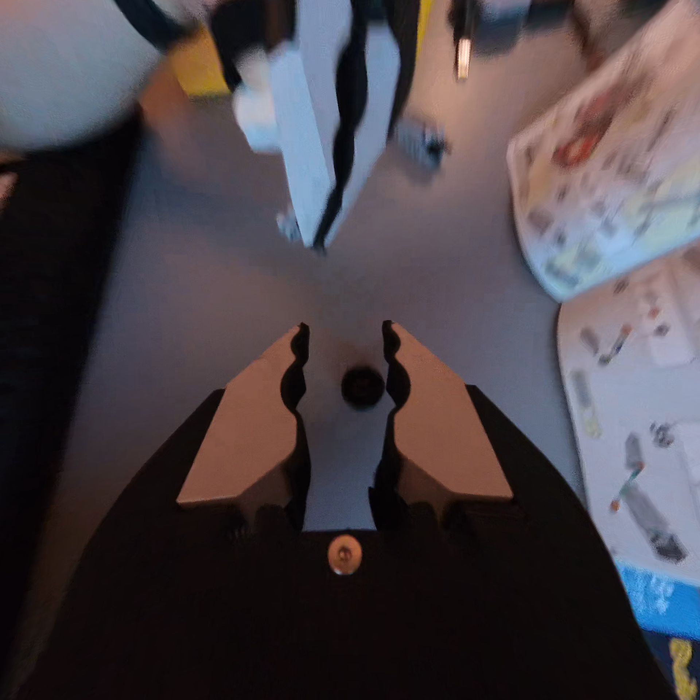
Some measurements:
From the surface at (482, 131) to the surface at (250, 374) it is 364 millimeters.
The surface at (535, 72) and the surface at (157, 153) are 432 millimeters apart.
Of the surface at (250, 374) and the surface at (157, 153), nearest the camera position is the surface at (250, 374).
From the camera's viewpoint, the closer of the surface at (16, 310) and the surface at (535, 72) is the surface at (16, 310).
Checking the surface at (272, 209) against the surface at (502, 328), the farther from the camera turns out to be the surface at (272, 209).
